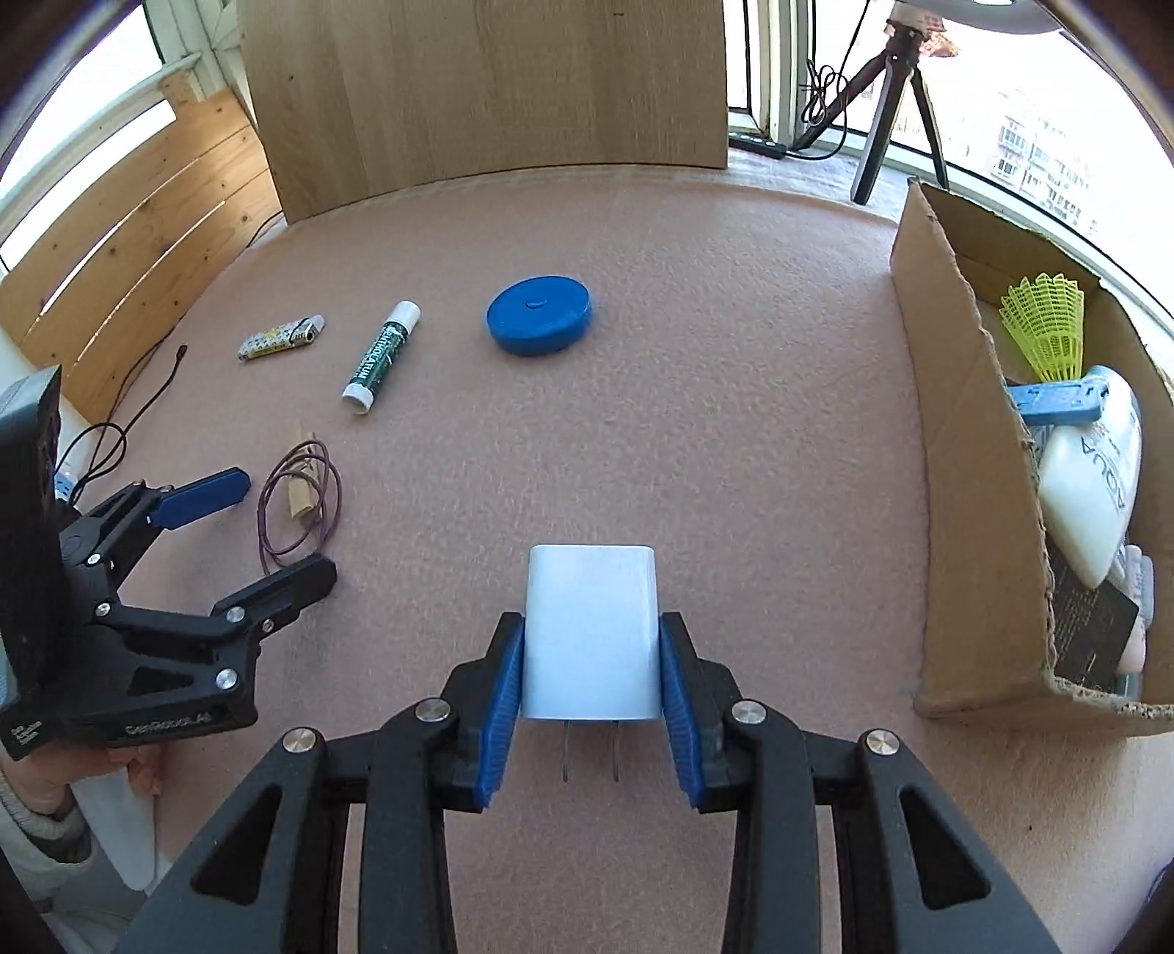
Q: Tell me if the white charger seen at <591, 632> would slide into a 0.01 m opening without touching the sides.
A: No
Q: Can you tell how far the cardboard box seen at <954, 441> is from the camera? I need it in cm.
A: Roughly 11.6 cm.
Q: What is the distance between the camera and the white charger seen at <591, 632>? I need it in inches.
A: Somewhere near 4.2 in.
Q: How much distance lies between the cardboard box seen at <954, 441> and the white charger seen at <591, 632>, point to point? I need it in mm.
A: 135 mm or so.
